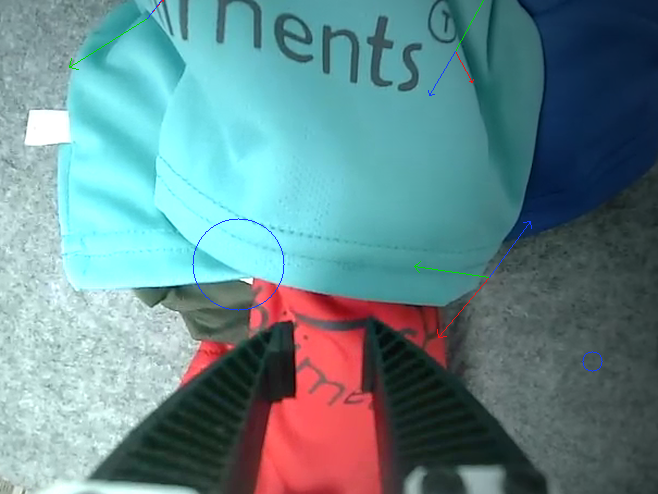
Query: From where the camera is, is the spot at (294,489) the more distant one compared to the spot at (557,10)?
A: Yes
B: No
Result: A
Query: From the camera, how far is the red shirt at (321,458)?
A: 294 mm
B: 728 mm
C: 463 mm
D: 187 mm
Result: D
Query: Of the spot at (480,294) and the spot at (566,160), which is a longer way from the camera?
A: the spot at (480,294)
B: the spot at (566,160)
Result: A
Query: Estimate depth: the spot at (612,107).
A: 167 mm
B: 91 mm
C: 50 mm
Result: A
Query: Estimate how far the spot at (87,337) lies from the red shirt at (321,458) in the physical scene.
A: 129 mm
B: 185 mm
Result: A
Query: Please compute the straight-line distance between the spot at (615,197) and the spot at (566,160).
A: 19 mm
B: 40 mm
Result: B
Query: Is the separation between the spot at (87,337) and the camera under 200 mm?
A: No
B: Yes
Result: A
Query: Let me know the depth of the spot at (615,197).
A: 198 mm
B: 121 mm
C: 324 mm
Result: A
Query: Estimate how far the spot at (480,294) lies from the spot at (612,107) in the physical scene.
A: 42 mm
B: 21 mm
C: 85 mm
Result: C
